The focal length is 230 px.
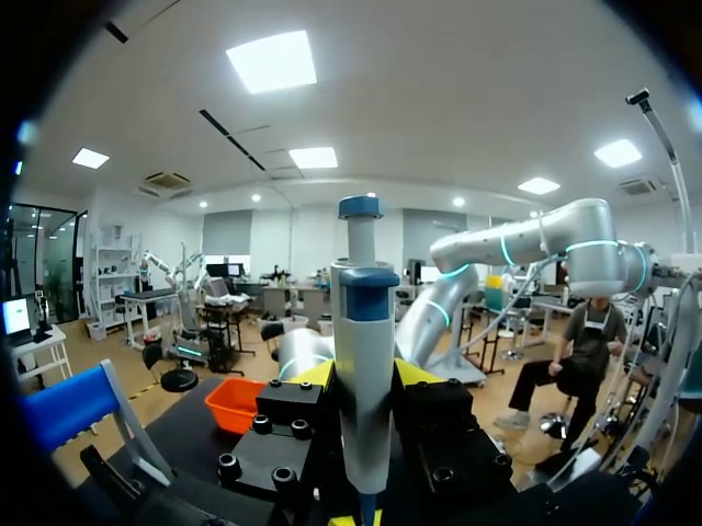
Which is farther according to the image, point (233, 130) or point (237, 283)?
point (237, 283)

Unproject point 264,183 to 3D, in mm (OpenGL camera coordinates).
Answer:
(-1672, 1559, -3542)

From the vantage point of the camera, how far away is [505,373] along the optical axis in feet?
6.960

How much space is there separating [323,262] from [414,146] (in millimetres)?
3335

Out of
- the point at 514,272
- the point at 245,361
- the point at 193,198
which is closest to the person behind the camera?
the point at 245,361

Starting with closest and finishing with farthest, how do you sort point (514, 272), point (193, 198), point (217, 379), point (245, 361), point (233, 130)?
point (217, 379) → point (233, 130) → point (245, 361) → point (193, 198) → point (514, 272)

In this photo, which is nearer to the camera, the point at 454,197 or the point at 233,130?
the point at 233,130

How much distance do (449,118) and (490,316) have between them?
2.086 meters

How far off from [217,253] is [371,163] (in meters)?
4.469

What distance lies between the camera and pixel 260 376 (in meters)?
2.103

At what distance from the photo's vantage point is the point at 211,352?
200.9cm

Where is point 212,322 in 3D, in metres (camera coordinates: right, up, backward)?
(-2.027, -0.657, -2.632)

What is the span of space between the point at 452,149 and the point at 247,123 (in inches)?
95.15

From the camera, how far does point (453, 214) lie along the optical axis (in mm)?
5370

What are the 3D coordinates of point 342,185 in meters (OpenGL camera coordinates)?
(-0.337, 1.531, -3.822)

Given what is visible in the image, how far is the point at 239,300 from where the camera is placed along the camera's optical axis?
7.253 feet

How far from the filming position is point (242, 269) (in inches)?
200.56

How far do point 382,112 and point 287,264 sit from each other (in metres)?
4.050

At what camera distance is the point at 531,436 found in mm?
1026

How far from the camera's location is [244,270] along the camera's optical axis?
5142mm

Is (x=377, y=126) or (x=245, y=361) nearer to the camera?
(x=377, y=126)

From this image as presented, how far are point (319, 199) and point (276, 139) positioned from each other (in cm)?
242.1

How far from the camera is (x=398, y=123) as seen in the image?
203.6 cm
